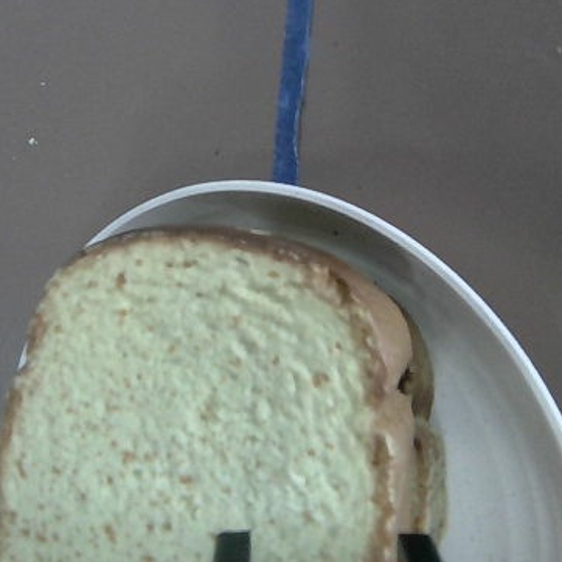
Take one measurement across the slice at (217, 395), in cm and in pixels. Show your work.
True size ≈ 12.2 cm
Endpoints: (10, 395), (430, 395)
Apparent size = 430 - 10 = 420 px
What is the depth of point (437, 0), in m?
0.21
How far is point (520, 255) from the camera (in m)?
0.20
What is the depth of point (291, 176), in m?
0.24
